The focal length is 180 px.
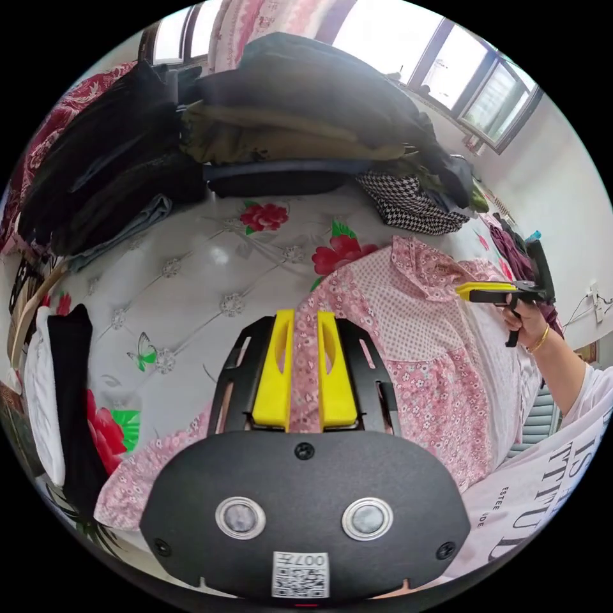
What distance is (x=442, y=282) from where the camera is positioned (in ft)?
0.927

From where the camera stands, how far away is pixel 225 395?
0.067 metres

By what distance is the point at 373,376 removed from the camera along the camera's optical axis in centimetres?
7.6

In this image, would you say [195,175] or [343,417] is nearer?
[343,417]

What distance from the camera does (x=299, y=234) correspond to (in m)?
0.259

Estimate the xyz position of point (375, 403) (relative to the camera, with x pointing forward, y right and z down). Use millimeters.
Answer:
(65, 28, 38)

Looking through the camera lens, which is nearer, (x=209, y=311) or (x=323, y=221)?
(x=209, y=311)

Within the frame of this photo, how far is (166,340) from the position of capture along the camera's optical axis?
0.579 feet

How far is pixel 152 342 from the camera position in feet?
0.560

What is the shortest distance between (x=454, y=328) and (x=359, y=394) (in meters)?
0.301

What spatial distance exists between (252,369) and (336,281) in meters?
0.174

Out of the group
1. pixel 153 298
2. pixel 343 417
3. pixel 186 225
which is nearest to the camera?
pixel 343 417

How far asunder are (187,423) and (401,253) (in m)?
0.374

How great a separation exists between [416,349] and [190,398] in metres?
0.303

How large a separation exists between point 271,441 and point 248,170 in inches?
12.34

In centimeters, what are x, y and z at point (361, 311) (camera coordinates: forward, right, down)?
(22.3, 6.8, -0.1)

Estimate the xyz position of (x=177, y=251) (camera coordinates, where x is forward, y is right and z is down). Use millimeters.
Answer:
(214, -191, -87)

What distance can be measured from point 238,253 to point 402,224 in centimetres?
30.0

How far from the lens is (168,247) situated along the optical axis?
213 millimetres

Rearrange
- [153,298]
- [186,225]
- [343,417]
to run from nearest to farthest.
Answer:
[343,417]
[153,298]
[186,225]

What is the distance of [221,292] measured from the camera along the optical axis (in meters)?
0.209

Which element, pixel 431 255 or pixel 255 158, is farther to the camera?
pixel 431 255

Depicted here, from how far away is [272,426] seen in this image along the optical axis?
0.060 metres
